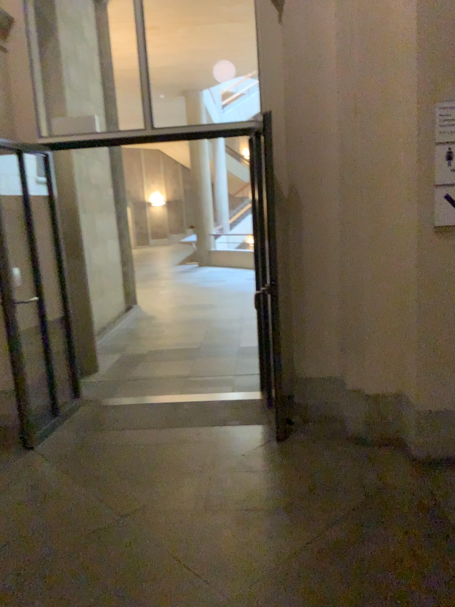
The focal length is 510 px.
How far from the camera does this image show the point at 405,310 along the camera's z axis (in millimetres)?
2953

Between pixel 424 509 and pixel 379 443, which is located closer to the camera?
pixel 424 509

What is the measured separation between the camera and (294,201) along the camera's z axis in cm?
351

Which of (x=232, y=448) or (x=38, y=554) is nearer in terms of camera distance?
(x=38, y=554)

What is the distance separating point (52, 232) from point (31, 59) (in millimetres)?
1335

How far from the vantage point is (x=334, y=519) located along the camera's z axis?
2.52 metres

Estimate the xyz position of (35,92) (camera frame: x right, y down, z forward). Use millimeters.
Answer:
(-1523, -1651, 4016)

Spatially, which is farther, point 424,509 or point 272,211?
point 272,211

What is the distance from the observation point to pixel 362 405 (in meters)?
3.41

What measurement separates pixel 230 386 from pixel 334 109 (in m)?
2.45

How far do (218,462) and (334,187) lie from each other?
1882mm

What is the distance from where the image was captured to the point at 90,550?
2420mm

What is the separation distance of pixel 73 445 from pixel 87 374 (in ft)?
4.84

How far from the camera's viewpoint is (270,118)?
314cm

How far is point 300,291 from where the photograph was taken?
11.6 feet

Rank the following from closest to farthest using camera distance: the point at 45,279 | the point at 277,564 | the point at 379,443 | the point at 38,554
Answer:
the point at 277,564 → the point at 38,554 → the point at 379,443 → the point at 45,279

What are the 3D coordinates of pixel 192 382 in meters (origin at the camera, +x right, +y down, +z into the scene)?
(-0.33, 0.73, 4.65)

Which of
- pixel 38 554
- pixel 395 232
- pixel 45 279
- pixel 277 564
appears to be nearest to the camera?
pixel 277 564

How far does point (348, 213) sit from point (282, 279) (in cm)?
66

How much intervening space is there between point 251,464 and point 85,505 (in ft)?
3.23

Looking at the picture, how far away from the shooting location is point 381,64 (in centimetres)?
292

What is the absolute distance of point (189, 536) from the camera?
2473 millimetres

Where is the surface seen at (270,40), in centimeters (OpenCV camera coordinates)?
(30, -191, 371)
